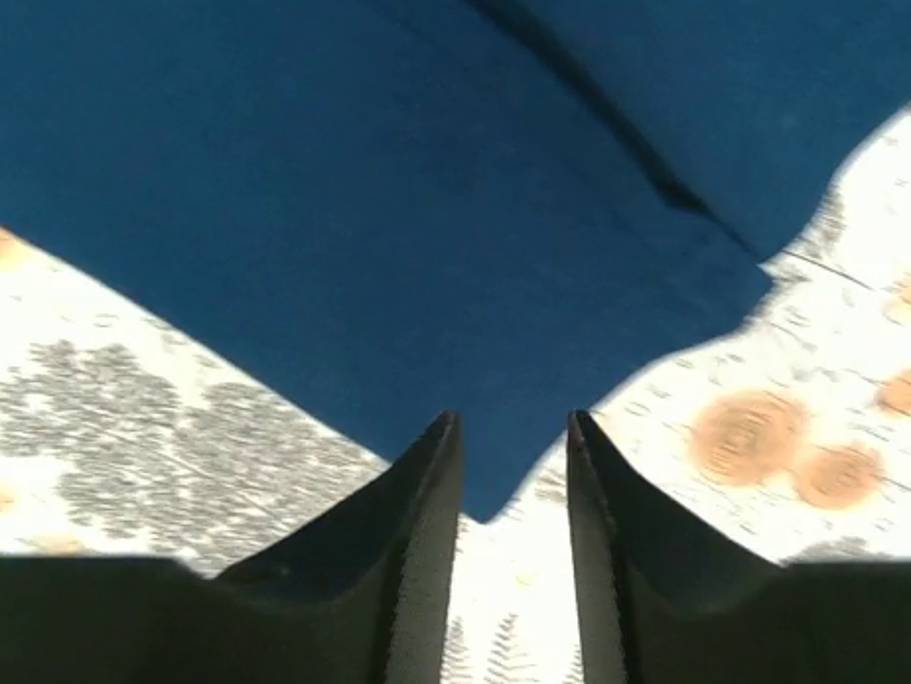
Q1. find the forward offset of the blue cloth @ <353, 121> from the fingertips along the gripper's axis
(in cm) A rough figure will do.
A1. 8 cm

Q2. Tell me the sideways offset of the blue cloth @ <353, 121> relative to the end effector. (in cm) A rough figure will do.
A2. 4 cm left

